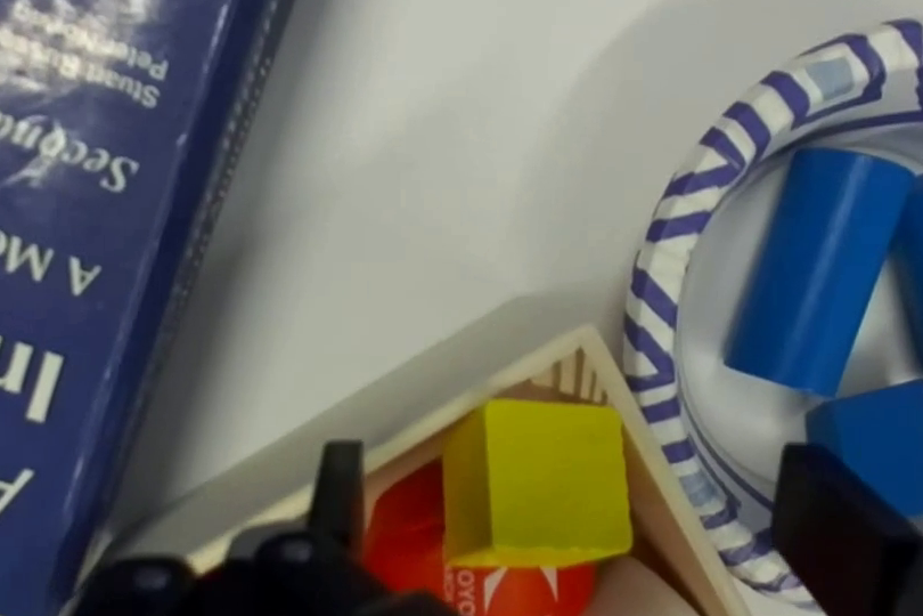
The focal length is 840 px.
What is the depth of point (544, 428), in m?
0.181
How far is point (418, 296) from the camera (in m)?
0.240
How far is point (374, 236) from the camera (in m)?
0.236
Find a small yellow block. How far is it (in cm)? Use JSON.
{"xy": [534, 476], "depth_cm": 17.7}
